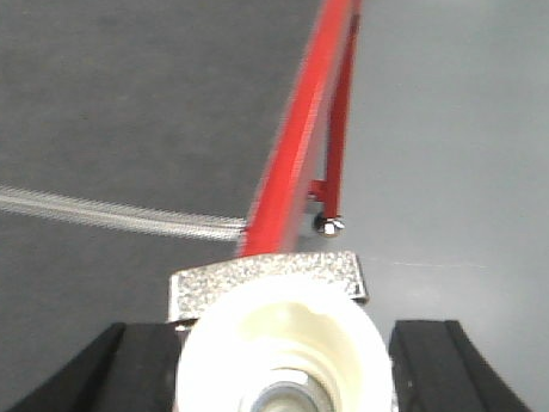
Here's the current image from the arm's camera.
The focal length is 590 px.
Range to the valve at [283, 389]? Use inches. 4.5
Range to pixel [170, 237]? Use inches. 21.6
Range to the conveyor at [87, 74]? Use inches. 28.0
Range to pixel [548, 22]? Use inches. 87.7
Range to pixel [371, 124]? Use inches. 74.1
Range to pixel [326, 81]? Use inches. 28.5
